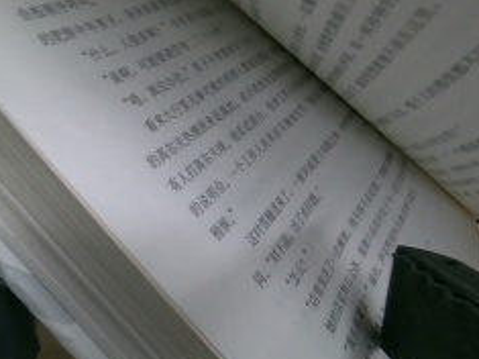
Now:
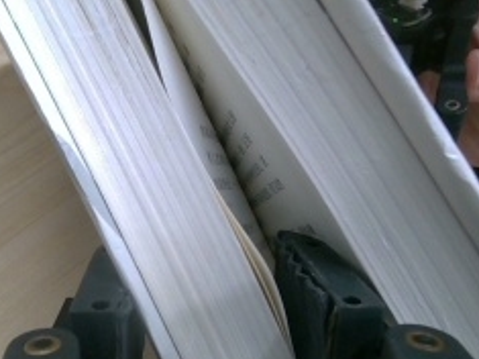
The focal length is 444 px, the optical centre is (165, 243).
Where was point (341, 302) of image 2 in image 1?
on the gripper
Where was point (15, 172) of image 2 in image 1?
hidden
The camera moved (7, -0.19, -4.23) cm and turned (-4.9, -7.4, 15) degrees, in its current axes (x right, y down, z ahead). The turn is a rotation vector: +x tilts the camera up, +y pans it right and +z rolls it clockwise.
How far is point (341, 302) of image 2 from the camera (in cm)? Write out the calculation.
In image 1: it moves with the camera, so can't triangulate
Depth by eye ~ 7.6 cm
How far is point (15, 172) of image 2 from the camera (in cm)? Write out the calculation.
In image 1: hidden, so can't triangulate
Depth by eye ~ 19.3 cm
